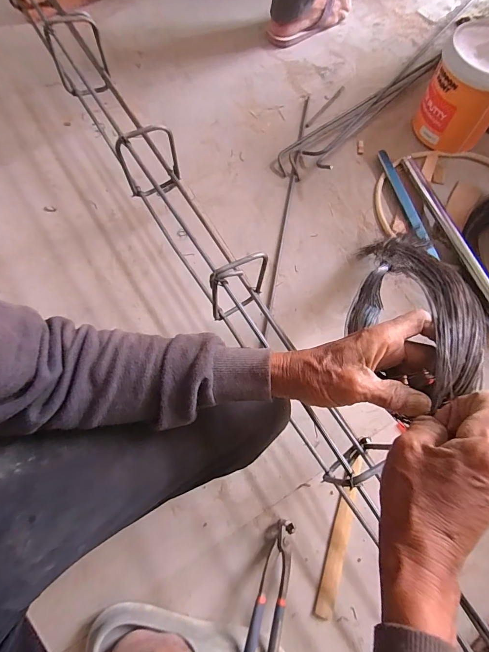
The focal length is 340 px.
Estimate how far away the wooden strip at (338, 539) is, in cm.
53.6
